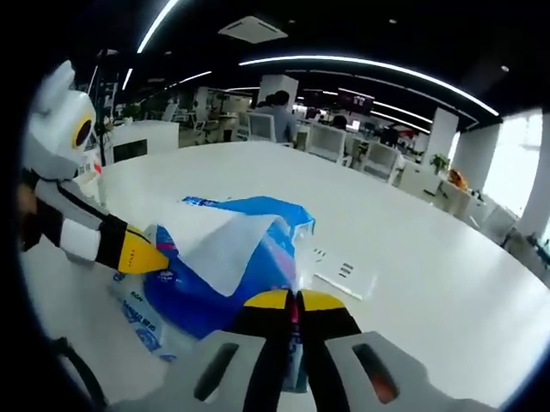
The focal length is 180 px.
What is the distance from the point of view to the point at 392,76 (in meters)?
3.14

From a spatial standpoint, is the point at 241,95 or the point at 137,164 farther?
the point at 241,95

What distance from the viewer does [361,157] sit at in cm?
241.5

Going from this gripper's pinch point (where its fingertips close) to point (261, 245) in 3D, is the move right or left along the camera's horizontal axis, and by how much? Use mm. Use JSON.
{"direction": "left", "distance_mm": 29}

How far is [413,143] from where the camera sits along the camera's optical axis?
3886 mm

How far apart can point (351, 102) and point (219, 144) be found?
10.444 ft

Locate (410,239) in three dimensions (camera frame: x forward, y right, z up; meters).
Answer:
(0.309, 0.245, -0.062)

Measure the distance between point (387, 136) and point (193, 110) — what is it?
514.9 cm

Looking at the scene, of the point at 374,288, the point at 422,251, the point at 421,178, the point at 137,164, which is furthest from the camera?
the point at 421,178

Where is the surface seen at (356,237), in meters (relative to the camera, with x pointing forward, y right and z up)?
(0.288, 0.111, -0.047)

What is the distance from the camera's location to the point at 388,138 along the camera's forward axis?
7.830ft

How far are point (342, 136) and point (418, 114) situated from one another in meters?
3.64

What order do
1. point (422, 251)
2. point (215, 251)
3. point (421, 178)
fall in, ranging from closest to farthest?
1. point (215, 251)
2. point (422, 251)
3. point (421, 178)

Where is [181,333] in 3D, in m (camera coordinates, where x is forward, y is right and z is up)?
(0.102, -0.088, -0.101)

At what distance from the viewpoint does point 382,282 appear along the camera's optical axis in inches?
8.05

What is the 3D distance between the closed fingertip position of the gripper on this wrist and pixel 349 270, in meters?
0.11

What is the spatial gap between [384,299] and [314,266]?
0.326 feet

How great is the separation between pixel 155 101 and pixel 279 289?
6323 millimetres

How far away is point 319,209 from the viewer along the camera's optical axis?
1.162ft

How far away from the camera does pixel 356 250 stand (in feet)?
0.85

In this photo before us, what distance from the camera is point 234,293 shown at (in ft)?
0.36

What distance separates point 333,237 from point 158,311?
0.831 feet

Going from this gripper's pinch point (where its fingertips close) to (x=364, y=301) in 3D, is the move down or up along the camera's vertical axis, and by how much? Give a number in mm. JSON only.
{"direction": "down", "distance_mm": 50}

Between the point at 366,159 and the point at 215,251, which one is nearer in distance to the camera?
the point at 215,251

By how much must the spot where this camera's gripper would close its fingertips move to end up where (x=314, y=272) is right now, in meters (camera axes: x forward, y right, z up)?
(0.081, 0.018, -0.021)

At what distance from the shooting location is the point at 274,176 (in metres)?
0.47

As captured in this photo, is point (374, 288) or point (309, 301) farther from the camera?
point (374, 288)
